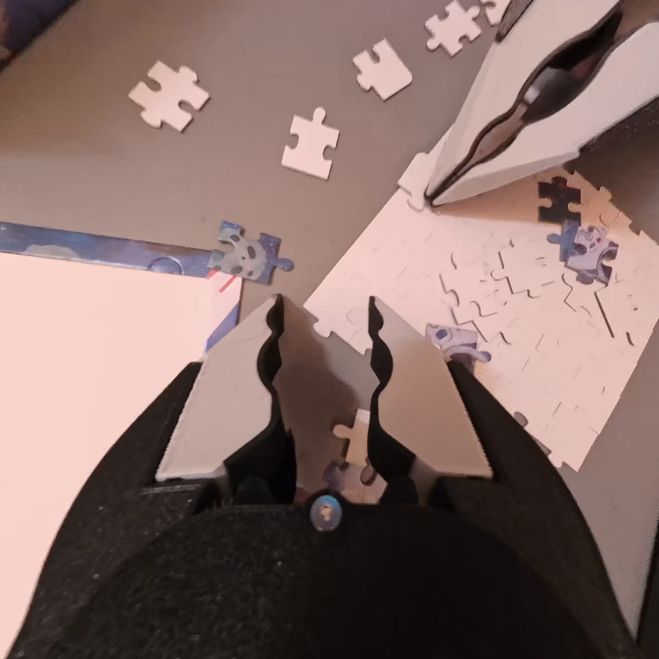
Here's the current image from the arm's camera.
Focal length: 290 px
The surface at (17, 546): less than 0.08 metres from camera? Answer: No
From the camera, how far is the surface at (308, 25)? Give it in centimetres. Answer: That's 17.3 centimetres.
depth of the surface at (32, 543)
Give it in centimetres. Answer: I'd estimate 12.6 centimetres.
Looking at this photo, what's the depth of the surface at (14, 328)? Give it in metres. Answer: The surface at (14, 328) sits about 0.134 metres away.
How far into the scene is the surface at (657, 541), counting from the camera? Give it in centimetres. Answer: Roughly 17.5 centimetres from the viewpoint.
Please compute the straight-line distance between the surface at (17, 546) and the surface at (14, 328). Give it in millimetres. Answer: I'd say 95 millimetres.
